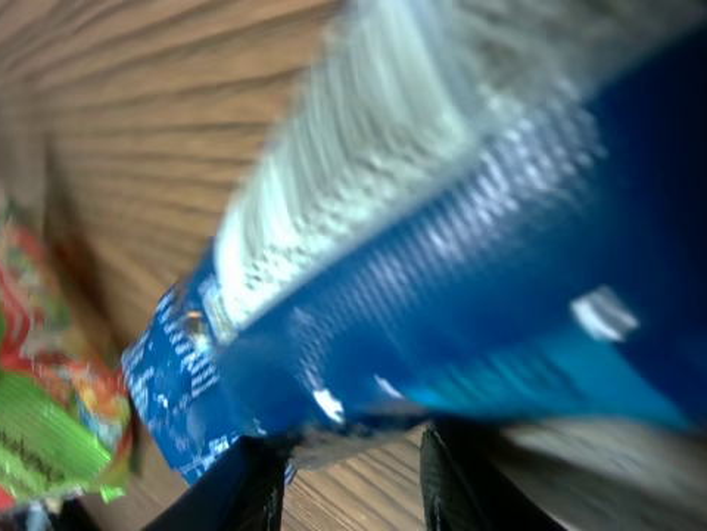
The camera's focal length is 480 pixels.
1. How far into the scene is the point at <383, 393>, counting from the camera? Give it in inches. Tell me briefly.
Relative to the camera, the point at <383, 393> sits at a depth of 3.4 in.
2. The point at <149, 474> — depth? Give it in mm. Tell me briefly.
In camera coordinates, the point at <149, 474> has a depth of 229 mm.
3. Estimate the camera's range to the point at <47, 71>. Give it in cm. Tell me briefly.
The distance between the lens and the point at <47, 71> is 15.7 cm.
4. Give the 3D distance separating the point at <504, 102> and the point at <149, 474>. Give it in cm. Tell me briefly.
The 3D distance between the point at <504, 102> and the point at <149, 474> comes to 23.8 cm.
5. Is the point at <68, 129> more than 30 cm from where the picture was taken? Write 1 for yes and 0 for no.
0
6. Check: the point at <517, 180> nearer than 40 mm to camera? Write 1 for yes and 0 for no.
0
